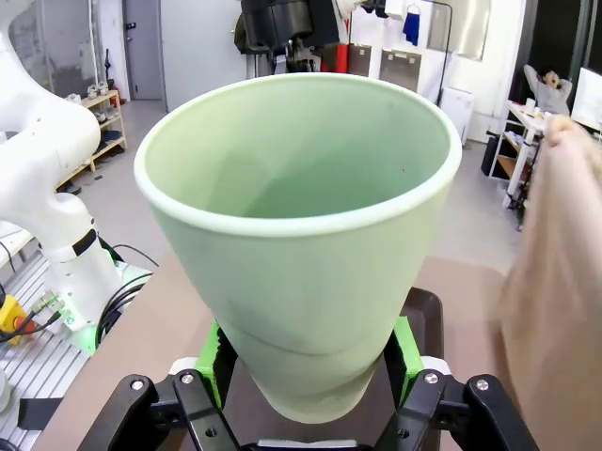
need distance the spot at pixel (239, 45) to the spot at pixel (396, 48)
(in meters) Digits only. 1.66
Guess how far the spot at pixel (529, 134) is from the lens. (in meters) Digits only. 2.03
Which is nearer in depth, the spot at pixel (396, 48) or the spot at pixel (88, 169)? spot at pixel (88, 169)
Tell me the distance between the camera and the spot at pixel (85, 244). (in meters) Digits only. 0.50
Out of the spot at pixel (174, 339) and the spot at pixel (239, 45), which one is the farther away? spot at pixel (239, 45)
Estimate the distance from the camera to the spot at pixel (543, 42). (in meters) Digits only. 2.61
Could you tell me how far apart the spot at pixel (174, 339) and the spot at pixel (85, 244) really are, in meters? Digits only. 0.25
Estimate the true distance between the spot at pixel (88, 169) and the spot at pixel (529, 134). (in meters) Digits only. 3.64
